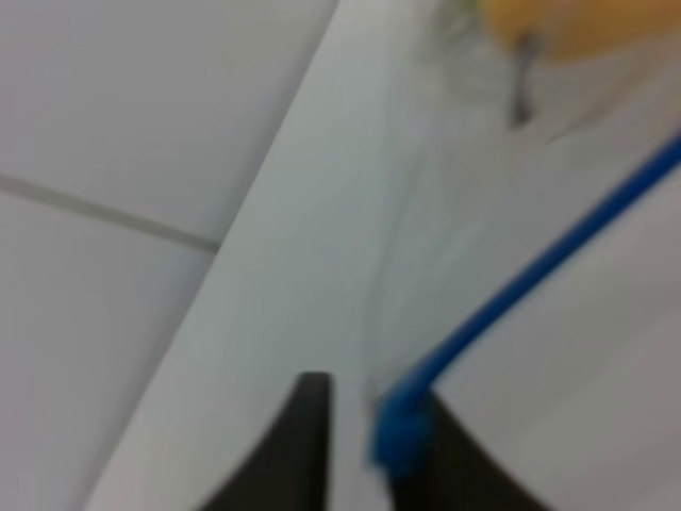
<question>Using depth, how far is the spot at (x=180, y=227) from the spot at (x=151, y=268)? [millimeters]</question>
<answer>about 35 mm</answer>
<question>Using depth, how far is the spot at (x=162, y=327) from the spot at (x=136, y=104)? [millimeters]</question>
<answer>about 162 mm</answer>
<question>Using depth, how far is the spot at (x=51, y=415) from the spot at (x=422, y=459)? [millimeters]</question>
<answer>about 426 mm</answer>
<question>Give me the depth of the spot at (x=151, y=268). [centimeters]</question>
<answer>about 42.5 cm</answer>
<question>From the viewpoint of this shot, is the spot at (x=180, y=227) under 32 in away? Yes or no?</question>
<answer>yes</answer>
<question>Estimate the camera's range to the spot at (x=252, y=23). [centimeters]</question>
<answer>about 36.5 cm</answer>
